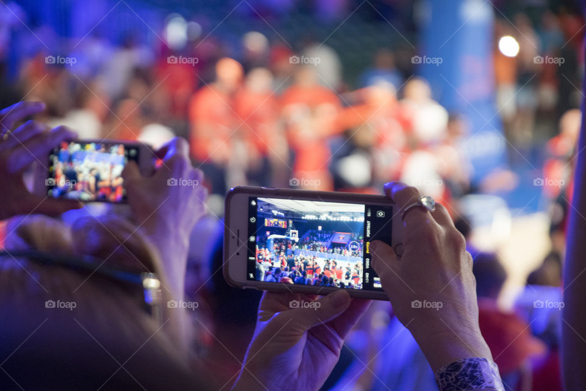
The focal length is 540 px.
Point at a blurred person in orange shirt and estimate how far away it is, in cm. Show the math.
Position in the image: (215, 122)
Opposite edges: (211, 190), (224, 57)
Size in the image = √((224 − 211)² + (190 − 57)²) = 134 px
Real size ≈ 110.0 cm
Depth = focal length × real size ÷ size in the image = 540 × 110.0 ÷ 134 = 443.3 cm
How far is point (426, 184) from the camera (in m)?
4.388
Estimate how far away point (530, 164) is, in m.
4.690
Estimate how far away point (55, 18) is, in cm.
428.3
